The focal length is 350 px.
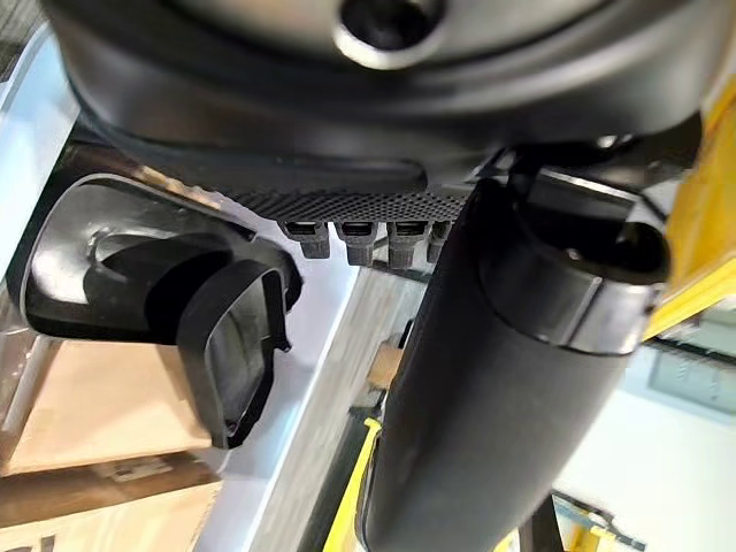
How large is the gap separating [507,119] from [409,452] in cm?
6.9

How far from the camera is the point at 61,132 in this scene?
0.257 meters

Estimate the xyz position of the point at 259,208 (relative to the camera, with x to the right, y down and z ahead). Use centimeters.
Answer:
(-3.5, -2.3, 9.8)

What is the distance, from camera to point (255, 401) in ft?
1.856

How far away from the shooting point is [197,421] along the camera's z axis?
1.546 feet

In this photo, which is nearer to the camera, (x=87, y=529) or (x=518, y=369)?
(x=518, y=369)

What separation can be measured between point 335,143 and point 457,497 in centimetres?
7.9

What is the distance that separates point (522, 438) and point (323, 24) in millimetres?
75

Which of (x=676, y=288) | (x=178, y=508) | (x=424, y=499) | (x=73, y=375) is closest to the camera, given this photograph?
(x=424, y=499)

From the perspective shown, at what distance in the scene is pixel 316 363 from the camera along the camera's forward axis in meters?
0.597

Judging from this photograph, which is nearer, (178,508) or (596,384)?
(596,384)

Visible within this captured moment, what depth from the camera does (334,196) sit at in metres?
0.086

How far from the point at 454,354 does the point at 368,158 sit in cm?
3.8

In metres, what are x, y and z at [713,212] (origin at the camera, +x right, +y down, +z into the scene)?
(0.488, -0.114, 0.512)

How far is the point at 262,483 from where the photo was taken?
56.9cm

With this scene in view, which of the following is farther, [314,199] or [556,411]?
[314,199]

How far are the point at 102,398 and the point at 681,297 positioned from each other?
0.802m

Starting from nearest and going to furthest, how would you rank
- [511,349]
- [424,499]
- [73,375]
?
[511,349] → [424,499] → [73,375]

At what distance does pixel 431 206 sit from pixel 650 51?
5.7cm

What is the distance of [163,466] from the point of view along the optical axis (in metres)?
0.447

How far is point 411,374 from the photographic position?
3.09 inches

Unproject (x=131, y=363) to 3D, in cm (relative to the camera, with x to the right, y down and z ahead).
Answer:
(-27.3, 8.1, 37.9)

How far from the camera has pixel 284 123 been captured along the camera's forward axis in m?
0.049
